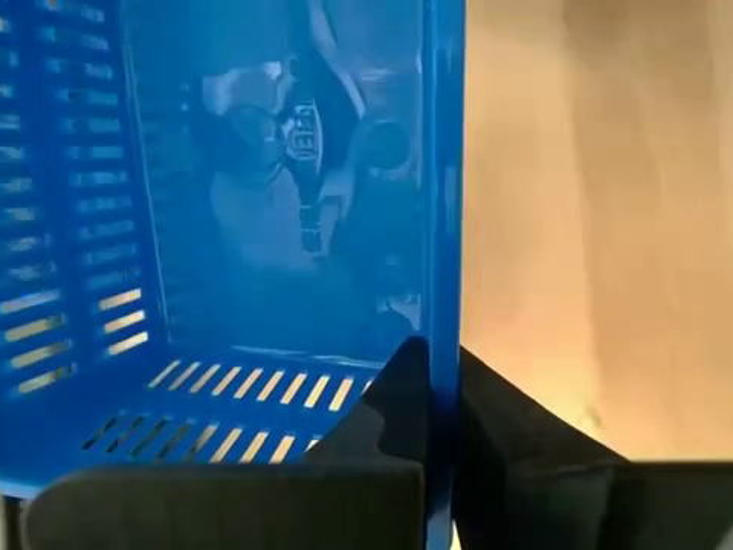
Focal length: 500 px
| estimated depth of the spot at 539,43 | 191 mm |
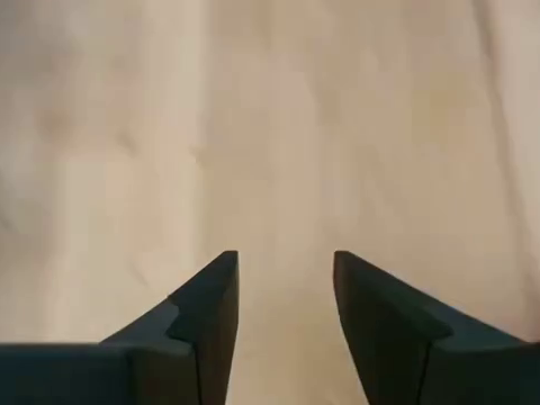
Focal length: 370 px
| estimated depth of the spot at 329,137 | 242 mm |
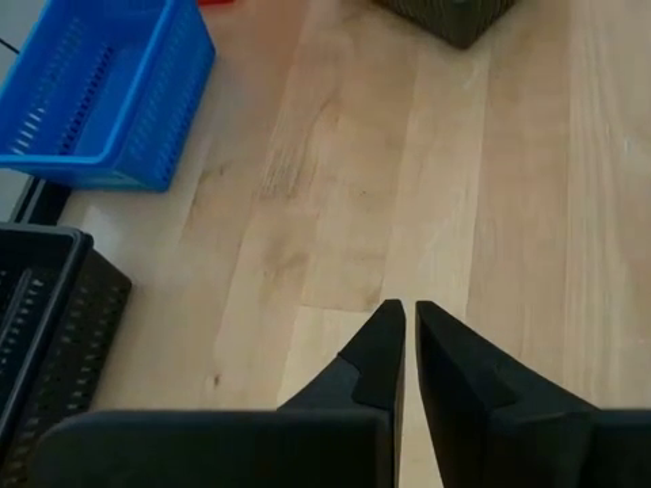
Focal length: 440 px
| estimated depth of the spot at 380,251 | 250 mm |
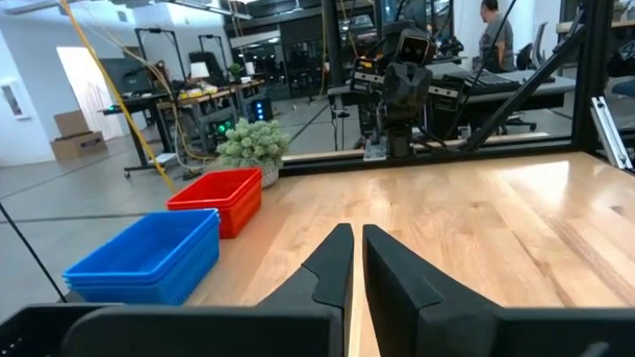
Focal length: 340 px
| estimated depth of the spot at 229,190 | 652 mm |
